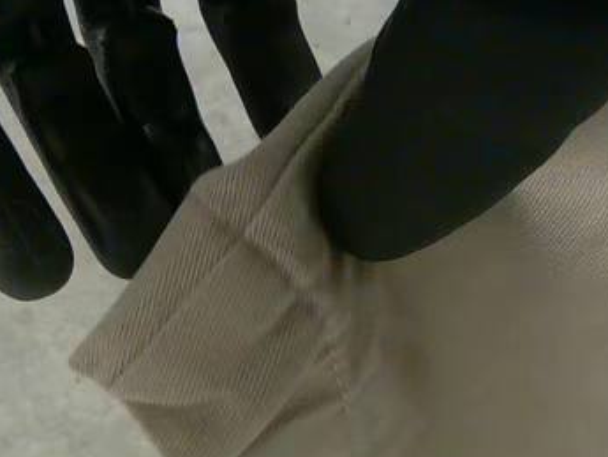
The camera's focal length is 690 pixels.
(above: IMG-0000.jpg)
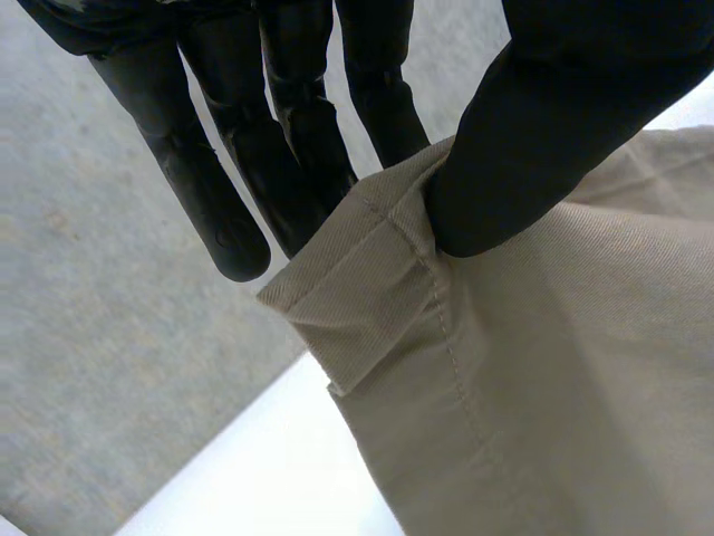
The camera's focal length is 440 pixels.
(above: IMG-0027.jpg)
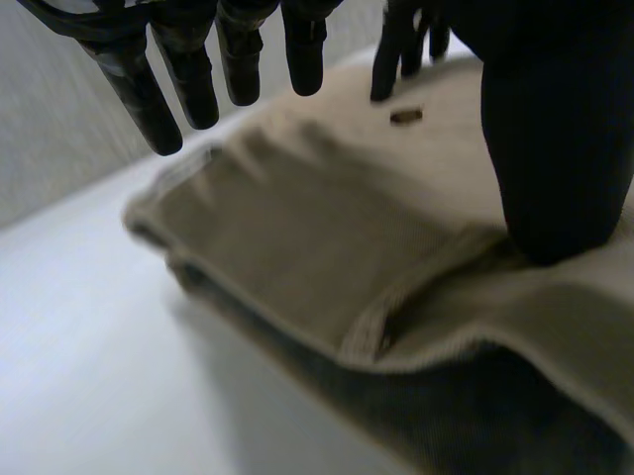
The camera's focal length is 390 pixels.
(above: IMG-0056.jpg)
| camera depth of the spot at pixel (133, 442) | 27 centimetres. |
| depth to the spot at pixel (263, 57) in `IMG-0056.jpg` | 69 centimetres. |
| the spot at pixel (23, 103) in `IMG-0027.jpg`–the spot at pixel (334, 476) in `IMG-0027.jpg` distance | 66 centimetres. |
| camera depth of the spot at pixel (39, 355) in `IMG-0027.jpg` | 63 centimetres. |
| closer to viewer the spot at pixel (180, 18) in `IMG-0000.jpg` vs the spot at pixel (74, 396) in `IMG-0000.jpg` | The spot at pixel (74, 396) in `IMG-0000.jpg`. |
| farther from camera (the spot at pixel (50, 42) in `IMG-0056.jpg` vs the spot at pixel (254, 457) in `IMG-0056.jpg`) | The spot at pixel (50, 42) in `IMG-0056.jpg`. |
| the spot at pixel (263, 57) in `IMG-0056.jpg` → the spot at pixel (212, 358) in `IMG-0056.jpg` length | 56 centimetres. |
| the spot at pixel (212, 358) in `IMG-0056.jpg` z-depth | 31 centimetres. |
